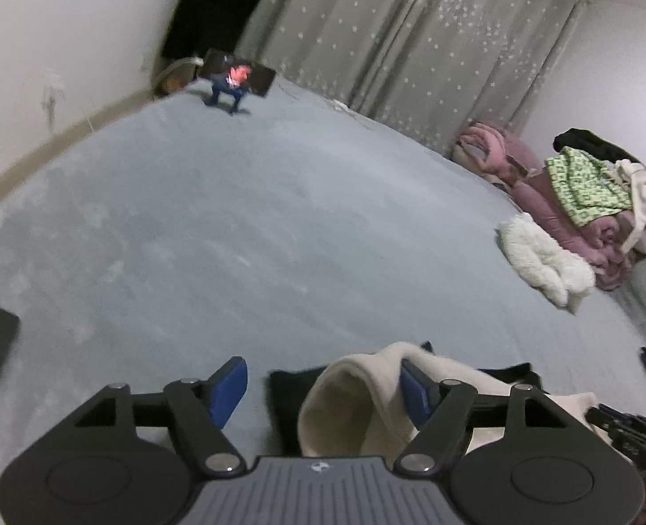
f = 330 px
Compute the depth of pixel <431, 332> in camera coordinates.
31.8 cm
If you measured from the camera, would pixel <70, 304> or pixel <290, 330> be closer?
Pixel <70, 304>
Who's closer to the camera, pixel <407, 95> or pixel <338, 126>?
Pixel <338, 126>
I want to know how far pixel <70, 304> is from pixel <290, 330>.
15.5 cm
